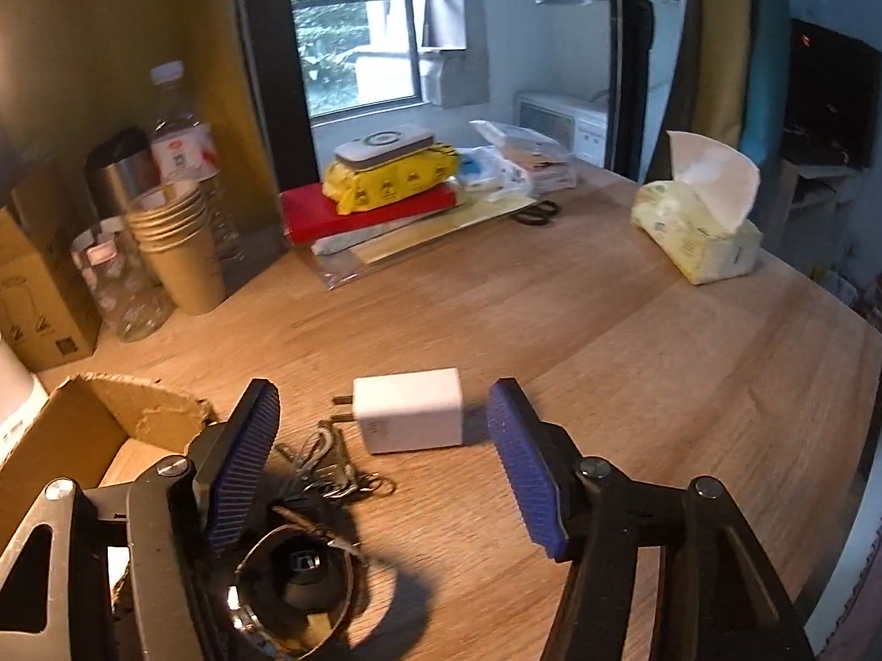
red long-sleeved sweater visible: no
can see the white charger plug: yes
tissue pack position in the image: (699, 233)
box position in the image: (73, 441)
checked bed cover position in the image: not found
